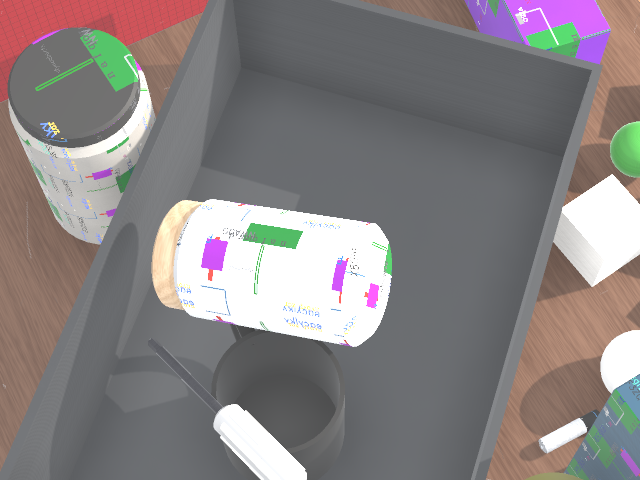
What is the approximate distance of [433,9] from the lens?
1003 millimetres

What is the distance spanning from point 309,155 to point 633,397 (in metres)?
0.362

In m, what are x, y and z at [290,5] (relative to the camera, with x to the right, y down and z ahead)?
(-0.020, -0.159, 0.884)

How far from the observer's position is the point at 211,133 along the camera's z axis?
37.36 inches

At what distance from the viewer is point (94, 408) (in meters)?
0.858

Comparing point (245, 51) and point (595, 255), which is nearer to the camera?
point (595, 255)

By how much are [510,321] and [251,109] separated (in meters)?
0.248

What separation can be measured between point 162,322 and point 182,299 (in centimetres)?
12.0

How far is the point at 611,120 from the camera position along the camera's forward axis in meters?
0.959

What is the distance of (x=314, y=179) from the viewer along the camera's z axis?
36.95 inches

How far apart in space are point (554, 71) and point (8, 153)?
0.398m

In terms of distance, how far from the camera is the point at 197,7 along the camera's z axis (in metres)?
1.437

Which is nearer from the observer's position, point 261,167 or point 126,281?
point 126,281

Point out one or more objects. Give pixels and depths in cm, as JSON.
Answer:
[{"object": "jar", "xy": [80, 123], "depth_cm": 78.8}]

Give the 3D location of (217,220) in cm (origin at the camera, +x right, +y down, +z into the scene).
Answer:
(-6.1, -1.2, 77.1)

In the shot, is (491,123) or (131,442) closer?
(131,442)

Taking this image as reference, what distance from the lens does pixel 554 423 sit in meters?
0.863

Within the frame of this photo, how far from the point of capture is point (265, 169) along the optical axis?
0.942 meters
